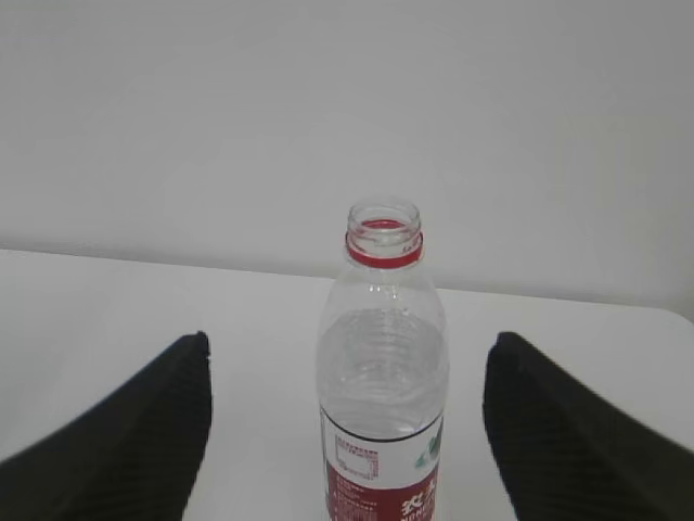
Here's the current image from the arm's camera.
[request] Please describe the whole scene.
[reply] A clear plastic bottle with a red and white label stands upright on a plain white surface, with no cap on it. Two dark gripper fingers reach in from the lower left and lower right, one on each side of the bottle. The background is a plain light grey wall.
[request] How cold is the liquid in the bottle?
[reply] I can't tell its temperature from a photo.
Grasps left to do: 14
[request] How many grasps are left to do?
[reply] 14 grasps
[request] depth of the surface at (371, 147)
[reply] 465 mm
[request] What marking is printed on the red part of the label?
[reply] White characters
[request] Estimate the true distance between the surface at (530, 130) and the bottle at (382, 435).
[reply] 295 mm
